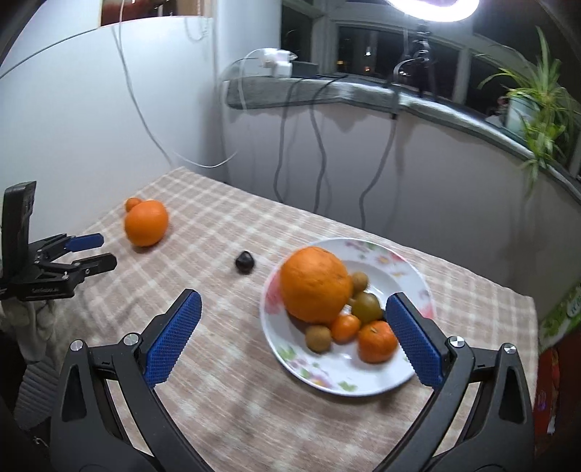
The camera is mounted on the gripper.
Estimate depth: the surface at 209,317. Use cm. 22.0 cm
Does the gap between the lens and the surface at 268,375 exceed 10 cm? yes
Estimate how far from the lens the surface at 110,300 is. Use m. 0.213 m
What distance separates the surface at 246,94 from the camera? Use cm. 46.8 cm
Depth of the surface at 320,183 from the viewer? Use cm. 53.4 cm
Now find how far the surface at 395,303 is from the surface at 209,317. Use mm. 197 mm
